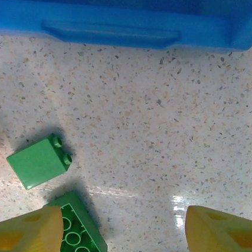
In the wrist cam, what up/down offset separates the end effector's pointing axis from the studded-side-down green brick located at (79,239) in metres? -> down 0.093 m
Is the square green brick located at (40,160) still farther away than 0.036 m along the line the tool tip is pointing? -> yep
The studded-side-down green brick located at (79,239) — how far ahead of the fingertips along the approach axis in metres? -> 0.064 m
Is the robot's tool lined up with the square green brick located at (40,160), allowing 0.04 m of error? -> nope
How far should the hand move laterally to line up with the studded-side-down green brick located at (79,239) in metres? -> left 0.036 m
